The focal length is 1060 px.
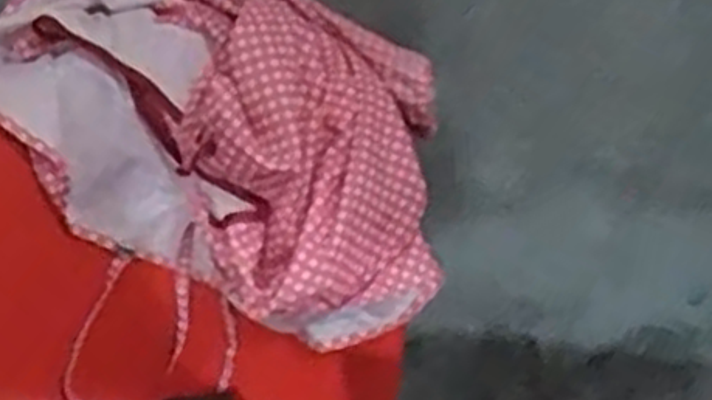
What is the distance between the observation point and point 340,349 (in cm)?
72.1

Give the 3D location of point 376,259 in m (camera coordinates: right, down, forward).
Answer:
(0.013, 0.037, 0.668)

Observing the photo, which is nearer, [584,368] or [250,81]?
[250,81]

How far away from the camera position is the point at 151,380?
733 mm

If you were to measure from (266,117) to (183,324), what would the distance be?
177mm

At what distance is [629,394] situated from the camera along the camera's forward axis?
937 mm

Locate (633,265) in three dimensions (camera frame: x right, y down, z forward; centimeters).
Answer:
(23.6, 5.6, 91.1)

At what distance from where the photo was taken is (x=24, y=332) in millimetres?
713

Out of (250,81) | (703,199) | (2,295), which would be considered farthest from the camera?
(703,199)

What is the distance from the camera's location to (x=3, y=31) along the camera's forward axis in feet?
2.218

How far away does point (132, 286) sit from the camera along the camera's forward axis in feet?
2.358

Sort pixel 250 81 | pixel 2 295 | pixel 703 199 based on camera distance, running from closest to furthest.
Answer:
pixel 250 81 < pixel 2 295 < pixel 703 199

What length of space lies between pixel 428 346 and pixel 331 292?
0.998 ft

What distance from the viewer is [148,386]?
28.90 inches

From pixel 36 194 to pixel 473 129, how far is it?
34.0cm

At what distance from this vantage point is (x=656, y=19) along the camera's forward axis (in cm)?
83.2

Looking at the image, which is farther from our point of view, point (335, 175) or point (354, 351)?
point (354, 351)

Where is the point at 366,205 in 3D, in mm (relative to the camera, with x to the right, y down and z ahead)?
(7, 3, 660)

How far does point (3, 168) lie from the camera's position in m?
0.659

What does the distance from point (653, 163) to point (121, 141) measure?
0.445 metres

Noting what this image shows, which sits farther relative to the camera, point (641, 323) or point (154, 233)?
point (641, 323)

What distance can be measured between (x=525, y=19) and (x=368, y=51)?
0.159m

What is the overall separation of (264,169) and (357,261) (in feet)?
0.270
